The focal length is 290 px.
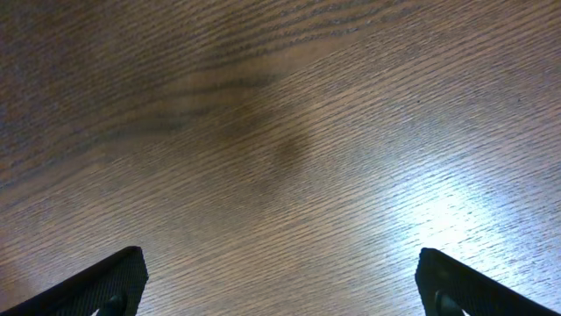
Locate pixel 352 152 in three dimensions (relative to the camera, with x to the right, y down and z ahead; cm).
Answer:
(3.9, -0.2, 14.8)

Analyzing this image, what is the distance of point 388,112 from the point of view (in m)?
0.144

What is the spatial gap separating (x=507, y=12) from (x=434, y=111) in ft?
0.181

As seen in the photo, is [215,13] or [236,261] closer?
[215,13]

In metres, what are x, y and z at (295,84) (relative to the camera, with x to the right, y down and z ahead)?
(0.009, -0.036, 0.143)

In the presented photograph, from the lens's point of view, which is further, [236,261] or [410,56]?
[236,261]

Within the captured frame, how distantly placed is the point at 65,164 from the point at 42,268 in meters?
0.068

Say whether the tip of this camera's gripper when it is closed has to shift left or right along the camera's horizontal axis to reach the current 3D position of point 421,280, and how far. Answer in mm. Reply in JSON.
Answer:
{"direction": "right", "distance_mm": 47}

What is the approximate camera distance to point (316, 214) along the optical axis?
6.12 inches

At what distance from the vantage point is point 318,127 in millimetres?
147

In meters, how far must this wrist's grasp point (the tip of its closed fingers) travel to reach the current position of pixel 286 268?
0.073

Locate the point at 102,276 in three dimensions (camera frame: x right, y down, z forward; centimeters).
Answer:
(-4.6, 3.1, 7.4)

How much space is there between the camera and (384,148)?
0.484ft

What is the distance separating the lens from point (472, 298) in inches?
2.69

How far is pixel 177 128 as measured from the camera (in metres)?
0.150

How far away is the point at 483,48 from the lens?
0.448 ft

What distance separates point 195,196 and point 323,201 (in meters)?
0.069

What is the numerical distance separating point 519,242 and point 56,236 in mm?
262

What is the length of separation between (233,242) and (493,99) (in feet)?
0.508

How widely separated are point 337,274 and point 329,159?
6.7 centimetres

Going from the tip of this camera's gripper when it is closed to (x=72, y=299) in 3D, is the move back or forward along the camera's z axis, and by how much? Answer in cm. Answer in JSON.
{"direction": "back", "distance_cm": 3.1}

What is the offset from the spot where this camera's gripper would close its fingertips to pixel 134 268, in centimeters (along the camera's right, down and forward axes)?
(-4.5, 0.0, -0.6)

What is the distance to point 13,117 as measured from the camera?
152 mm

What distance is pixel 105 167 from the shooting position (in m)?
0.155
